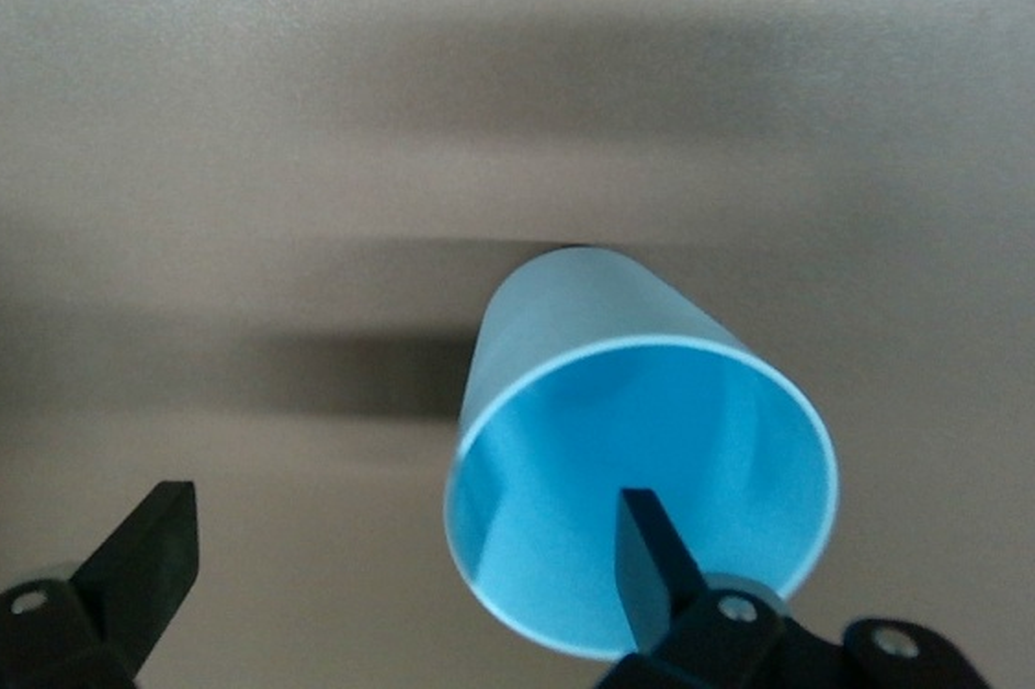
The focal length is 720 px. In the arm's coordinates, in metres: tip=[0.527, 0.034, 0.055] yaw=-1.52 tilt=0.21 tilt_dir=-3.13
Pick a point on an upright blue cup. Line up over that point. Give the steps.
Upright blue cup: at (638, 473)
Where the gripper would land: (420, 395)
Offset right in the picture: about 0.062 m
Offset up in the picture: about -0.009 m
Picture right, in the arm's axes = (cos(yaw), sin(yaw)) = (cos(-1.52), sin(-1.52)) = (0.051, -0.999)
Picture up, in the arm's axes = (-sin(yaw), cos(yaw)) = (0.999, 0.051)
Move = offset right * picture right + offset up * picture up = 0.062 * (0.051, -0.999) + (-0.009) * (0.999, 0.051) = (-0.006, -0.062) m
New position = tip + move = (0.527, 0.034) + (-0.006, -0.062) = (0.521, -0.028) m
Distance to move = sqrt((-0.006)^2 + (-0.062)^2) = 0.062 m
Lined up before moving (within 0.02 m)? 0.062 >= 0.02, so no
